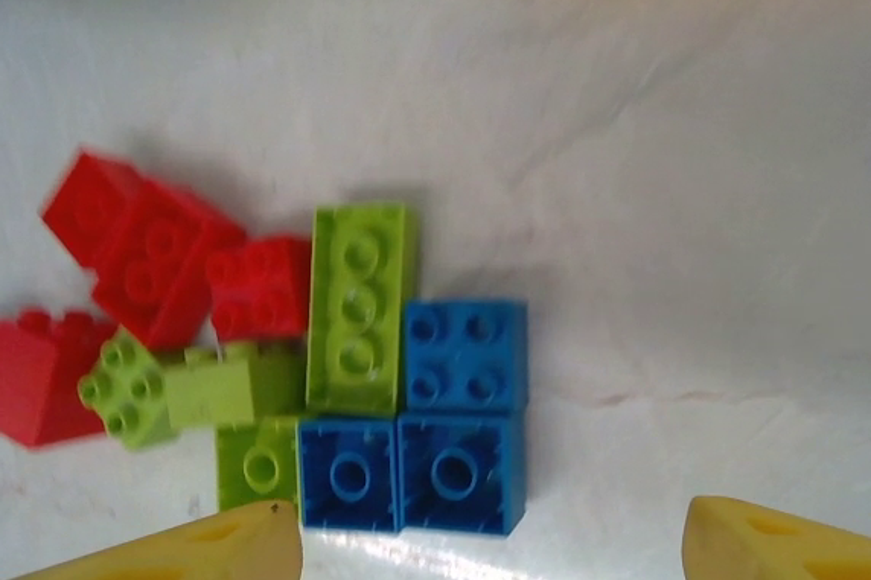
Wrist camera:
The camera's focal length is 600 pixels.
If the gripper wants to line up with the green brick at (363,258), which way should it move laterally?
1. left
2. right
1
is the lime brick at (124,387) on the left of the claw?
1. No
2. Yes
2
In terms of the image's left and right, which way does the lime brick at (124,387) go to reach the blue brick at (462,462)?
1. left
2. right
2
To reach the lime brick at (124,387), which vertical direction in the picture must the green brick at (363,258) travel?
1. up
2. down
2
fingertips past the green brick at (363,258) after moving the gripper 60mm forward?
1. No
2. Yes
1
